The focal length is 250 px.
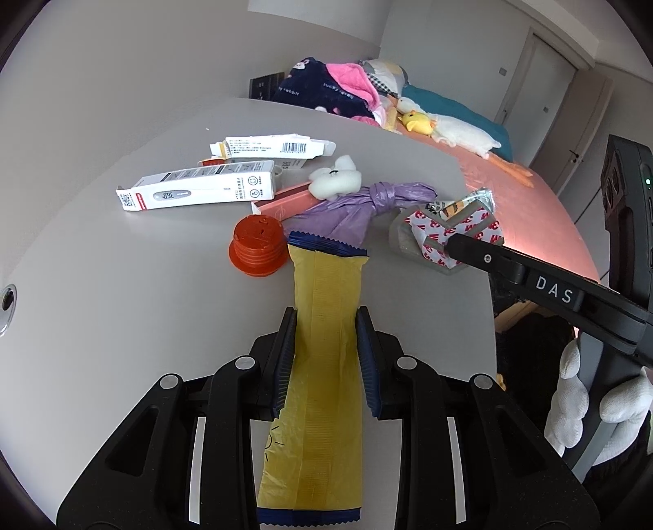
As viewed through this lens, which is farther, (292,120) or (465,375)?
(292,120)

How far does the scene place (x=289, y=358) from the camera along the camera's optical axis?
0.093 m

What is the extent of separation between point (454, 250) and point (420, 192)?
0.266 ft

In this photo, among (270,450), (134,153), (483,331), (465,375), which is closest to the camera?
(270,450)

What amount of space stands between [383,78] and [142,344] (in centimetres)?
197.7

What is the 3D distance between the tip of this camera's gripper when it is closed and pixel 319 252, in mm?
39

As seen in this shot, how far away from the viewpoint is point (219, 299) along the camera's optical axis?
16.4 cm

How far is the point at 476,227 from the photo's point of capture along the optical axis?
15.3 centimetres

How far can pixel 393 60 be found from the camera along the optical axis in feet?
6.894

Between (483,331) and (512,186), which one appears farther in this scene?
(512,186)

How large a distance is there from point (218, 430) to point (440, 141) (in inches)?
65.00

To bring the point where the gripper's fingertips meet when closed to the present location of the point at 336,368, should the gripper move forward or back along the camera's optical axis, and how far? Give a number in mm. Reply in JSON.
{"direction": "back", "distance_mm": 29}

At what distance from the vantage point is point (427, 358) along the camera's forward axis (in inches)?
6.45

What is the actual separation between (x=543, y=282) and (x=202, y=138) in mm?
407

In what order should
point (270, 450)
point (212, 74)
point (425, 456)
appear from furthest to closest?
point (212, 74)
point (270, 450)
point (425, 456)

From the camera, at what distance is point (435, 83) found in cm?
215.9

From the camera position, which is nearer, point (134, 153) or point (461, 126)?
point (134, 153)

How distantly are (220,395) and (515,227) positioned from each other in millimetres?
1221

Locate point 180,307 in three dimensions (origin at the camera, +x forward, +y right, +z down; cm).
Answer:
(15.3, -10.3, 3.4)

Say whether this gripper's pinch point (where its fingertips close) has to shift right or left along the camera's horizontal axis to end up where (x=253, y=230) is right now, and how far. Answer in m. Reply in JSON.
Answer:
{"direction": "left", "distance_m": 0.051}

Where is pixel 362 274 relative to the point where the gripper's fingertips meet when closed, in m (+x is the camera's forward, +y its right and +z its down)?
(0.071, 0.028, -0.022)

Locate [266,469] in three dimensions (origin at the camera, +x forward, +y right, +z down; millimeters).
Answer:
(83, -28, 97)

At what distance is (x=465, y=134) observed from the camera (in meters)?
1.324

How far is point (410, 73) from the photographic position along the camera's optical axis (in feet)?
7.107

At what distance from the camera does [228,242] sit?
19.7 cm

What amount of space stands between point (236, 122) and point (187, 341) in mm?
361

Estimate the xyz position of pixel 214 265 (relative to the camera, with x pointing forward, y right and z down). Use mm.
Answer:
(181, -87, 5)
